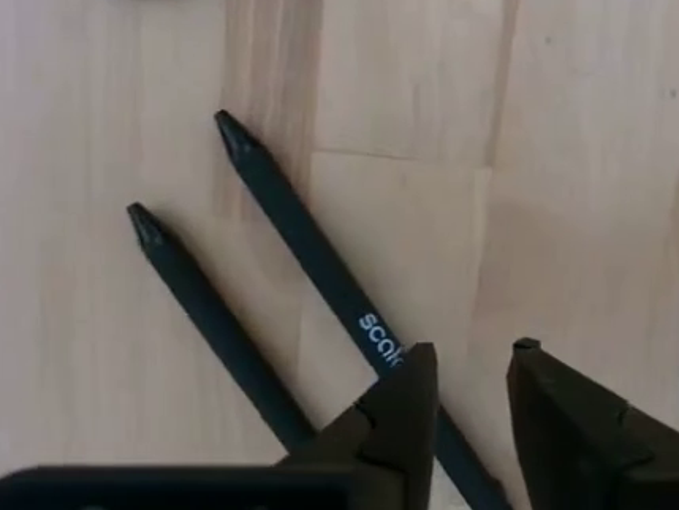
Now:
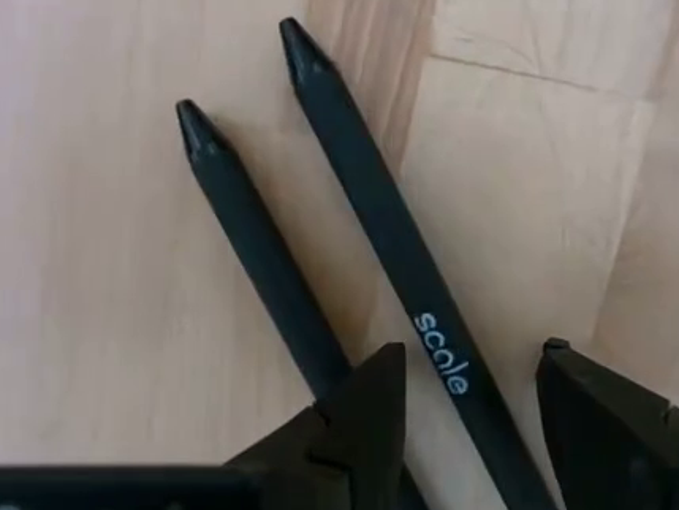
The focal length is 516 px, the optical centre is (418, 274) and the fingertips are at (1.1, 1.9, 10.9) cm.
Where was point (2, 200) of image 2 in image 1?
[2, 292]
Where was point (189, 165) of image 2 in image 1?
[143, 254]
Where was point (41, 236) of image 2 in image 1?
[34, 315]
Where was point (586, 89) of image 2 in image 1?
[436, 164]
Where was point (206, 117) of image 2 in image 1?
[152, 215]
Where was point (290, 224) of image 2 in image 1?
[226, 288]
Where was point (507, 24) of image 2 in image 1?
[371, 121]
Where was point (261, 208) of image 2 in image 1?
[202, 280]
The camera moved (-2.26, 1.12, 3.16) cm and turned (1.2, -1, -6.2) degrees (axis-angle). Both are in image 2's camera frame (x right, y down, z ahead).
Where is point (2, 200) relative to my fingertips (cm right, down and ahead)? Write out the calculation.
Match in image 1: (2, 292)
Lens distortion: small
With the camera's turn undone = (2, 292) rotated by (-1.2, 1, 6.2) degrees = (17, 259)
Disparity in y = 259 - 200 = 59 px
Pixels from centre = 259 - 274 = -15 px
Depth = (focal length * move down - pixels from centre * move ahead) / disparity = (516 * 1.12 - (-15) * 3.16) / 59 = (577.92 - (-47.4)) / 59 = 625.32 / 59 = 10.6 cm
Right of the camera ≈ -8.7 cm
Down from the camera ≈ -1.5 cm
Offset = (right, down, depth) - fingertips = (-8.7, -1.5, 10.6) - (1.1, 1.9, 10.9) = (-9.8, -3.4, -0.3) cm
Between the fingers? no
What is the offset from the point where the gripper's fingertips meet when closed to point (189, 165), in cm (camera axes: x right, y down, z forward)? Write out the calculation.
Match in image 1: (143, 254)
Lens distortion: small
With the camera's turn undone = (143, 254) rotated by (-1.2, 1, 6.2) degrees = (158, 236)
Disparity in y = 236 - 165 = 71 px
Pixels from centre = 236 - 274 = -38 px
Depth = (focal length * move down - pixels from centre * move ahead) / disparity = (516 * 1.12 - (-38) * 3.16) / 71 = (577.92 - (-120.08)) / 71 = 698 / 71 = 9.8 cm
Right of the camera = (x - centre x) * depth / focal length = (189 - 418) * 9.8 / 516 = -4.3 cm
Down from the camera = (y - centre y) * depth / focal length = (165 - 274) * 9.8 / 516 = -2.1 cm
Offset = (right, down, depth) - fingertips = (-4.3, -2.1, 9.8) - (1.1, 1.9, 10.9) = (-5.4, -4.0, -1.1) cm
Between the fingers? no
